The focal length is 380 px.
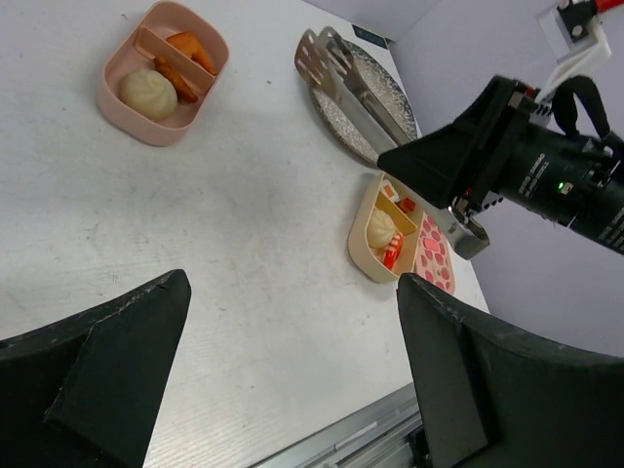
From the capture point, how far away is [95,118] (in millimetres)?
398

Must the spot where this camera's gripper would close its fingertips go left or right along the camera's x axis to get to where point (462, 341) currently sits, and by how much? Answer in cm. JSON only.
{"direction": "right", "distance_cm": 4.2}

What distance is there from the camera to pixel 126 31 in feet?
1.498

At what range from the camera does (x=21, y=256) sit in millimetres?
319

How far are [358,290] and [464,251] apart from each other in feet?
0.787

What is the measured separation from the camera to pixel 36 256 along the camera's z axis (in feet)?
1.067

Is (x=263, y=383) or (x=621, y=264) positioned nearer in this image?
(x=263, y=383)

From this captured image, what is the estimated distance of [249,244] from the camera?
459mm

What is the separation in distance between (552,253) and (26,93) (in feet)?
2.649

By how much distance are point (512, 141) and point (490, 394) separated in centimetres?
23.0

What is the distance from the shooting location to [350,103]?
0.357 m

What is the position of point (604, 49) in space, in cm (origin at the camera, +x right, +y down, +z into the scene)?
(18.8, -11.8, 23.8)

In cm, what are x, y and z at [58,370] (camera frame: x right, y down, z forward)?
(-4.8, 2.6, 7.3)

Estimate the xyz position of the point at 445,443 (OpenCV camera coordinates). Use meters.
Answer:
(0.037, 0.054, 0.099)

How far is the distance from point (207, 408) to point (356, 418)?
196 mm

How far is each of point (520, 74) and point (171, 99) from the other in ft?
2.106

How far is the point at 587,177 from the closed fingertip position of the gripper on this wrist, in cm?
21.6

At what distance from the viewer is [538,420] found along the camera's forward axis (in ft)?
0.197

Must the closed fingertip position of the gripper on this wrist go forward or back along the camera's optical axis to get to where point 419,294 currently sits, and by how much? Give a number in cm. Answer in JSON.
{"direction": "back", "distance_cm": 2.9}

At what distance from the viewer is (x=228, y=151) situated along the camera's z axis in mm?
489

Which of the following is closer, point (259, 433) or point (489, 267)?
point (259, 433)

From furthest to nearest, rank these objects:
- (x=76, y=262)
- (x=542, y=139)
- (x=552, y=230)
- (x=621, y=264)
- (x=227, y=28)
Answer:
(x=552, y=230) > (x=621, y=264) > (x=227, y=28) > (x=76, y=262) > (x=542, y=139)

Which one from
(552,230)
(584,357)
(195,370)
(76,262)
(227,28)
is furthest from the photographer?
(552,230)

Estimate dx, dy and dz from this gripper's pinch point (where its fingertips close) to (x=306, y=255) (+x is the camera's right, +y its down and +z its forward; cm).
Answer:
(0.8, 0.7, 35.8)

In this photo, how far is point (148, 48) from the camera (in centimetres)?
44.9

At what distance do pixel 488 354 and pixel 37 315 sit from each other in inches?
13.83

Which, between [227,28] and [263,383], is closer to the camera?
[263,383]
